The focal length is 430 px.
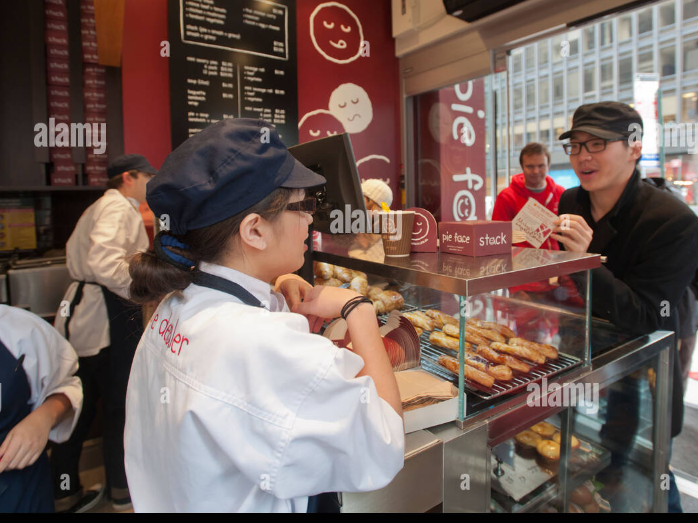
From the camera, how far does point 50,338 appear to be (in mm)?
1593

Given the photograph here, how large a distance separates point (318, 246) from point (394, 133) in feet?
8.65

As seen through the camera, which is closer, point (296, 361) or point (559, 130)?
point (296, 361)

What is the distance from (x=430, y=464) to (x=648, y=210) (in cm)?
136

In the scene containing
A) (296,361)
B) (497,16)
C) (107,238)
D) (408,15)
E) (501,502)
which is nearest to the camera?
(296,361)

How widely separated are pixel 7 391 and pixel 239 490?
1131 millimetres

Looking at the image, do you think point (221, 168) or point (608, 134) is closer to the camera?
point (221, 168)

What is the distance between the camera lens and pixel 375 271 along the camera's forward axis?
132 centimetres

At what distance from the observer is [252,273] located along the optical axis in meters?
0.88

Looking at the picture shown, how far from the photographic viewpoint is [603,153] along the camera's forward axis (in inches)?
68.8

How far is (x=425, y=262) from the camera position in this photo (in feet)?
4.13

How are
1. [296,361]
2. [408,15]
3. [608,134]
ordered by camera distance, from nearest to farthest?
[296,361] → [608,134] → [408,15]

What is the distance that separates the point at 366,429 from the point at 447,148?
3.75m

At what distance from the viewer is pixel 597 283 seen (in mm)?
1444

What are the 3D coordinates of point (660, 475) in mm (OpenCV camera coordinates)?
(1200, 824, 1635)

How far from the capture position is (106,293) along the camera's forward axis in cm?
248

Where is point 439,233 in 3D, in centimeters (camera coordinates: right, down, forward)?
(31, -10, 146)

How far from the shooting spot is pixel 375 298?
1.62 meters

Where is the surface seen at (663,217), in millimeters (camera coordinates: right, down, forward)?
(1190, -167, 1590)

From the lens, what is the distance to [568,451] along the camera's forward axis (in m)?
1.56

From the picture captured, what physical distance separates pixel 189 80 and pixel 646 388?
308 cm

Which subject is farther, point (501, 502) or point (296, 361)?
point (501, 502)

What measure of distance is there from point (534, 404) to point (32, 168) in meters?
2.92
